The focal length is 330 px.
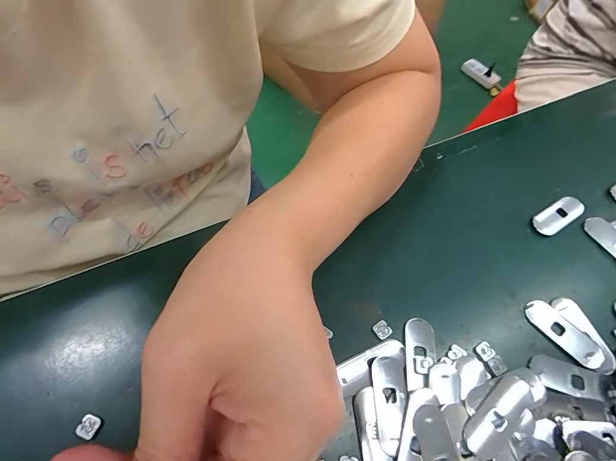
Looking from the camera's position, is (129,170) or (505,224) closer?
(129,170)

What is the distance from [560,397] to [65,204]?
0.338 meters

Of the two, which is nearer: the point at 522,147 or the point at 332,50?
the point at 332,50

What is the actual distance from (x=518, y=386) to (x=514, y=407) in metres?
0.012

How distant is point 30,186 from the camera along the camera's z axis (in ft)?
0.639

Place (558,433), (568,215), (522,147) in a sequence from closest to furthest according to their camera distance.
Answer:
(558,433) < (568,215) < (522,147)

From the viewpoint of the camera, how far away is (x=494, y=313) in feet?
0.745

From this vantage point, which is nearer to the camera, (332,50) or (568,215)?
(332,50)

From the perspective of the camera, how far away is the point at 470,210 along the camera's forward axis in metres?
0.273

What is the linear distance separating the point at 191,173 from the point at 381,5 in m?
0.193

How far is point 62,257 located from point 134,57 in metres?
0.155

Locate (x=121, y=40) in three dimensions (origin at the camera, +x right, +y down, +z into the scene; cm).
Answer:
(-9.3, -9.5, 16.7)

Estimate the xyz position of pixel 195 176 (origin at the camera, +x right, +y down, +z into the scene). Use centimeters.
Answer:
(-10.0, -4.8, 29.4)

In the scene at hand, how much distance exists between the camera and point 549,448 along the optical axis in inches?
6.89

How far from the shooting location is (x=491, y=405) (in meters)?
0.187

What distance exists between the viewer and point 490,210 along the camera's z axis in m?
0.271

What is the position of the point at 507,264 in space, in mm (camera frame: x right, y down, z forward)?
(149, 25, 248)

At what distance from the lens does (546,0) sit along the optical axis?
147.7 centimetres

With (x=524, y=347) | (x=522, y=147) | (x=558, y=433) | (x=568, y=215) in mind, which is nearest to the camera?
(x=558, y=433)

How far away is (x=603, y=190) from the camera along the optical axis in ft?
0.924

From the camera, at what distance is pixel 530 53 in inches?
28.00

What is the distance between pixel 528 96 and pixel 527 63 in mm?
81

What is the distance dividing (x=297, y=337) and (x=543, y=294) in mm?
210
